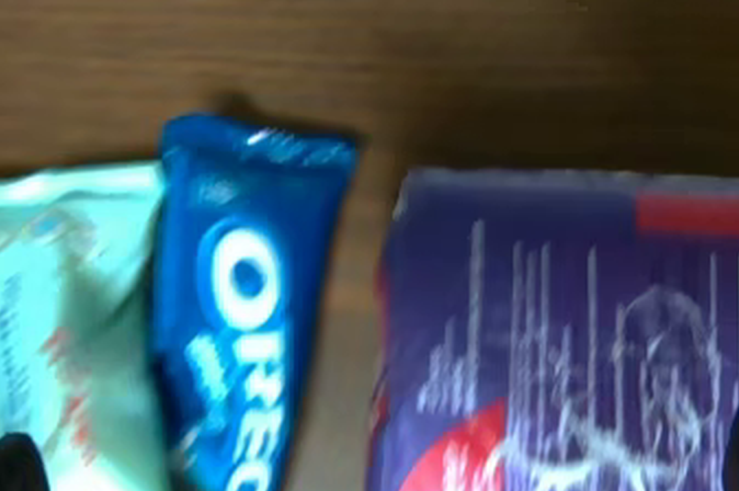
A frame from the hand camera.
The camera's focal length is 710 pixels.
Prompt: What lateral direction should the gripper take to approach the purple packet @ (615,305)?
Response: right

Prompt: Is the teal packet @ (44,237) within a 30 cm straight-line reach from the fingertips of the gripper? Reply YES or NO.
Response: YES

Prompt: Which direction, right or left, would a robot push the purple packet @ (615,305) to get it to the blue packet @ (257,178)?
Response: left

